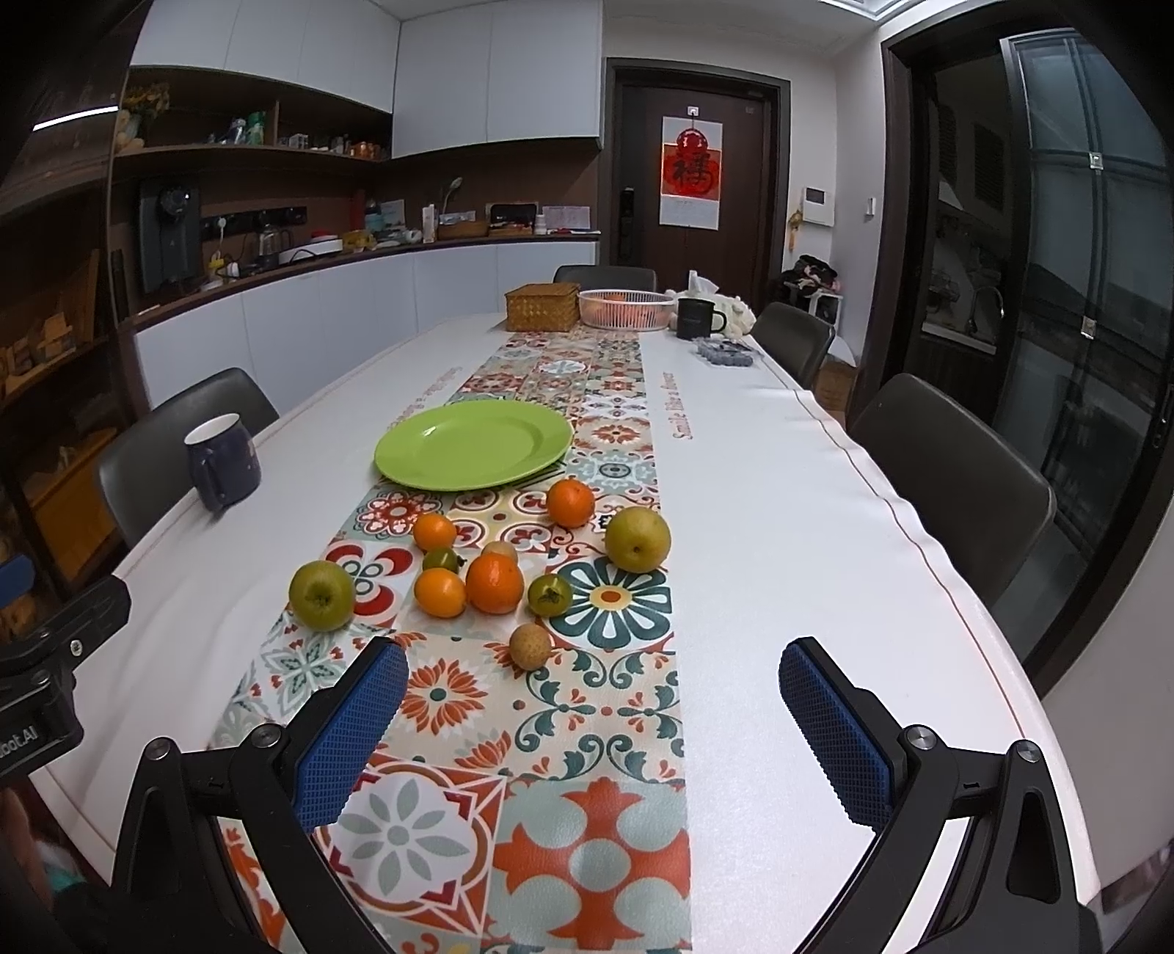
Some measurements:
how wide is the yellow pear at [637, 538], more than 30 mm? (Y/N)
Y.
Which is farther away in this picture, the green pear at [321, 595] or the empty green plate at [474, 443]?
The empty green plate is the more distant one.
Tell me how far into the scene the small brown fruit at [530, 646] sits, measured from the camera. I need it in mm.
Approximately 249 mm.
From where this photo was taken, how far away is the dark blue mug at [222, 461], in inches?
That's 14.4 in.
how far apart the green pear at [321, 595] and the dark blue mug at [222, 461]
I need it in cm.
27.1 cm
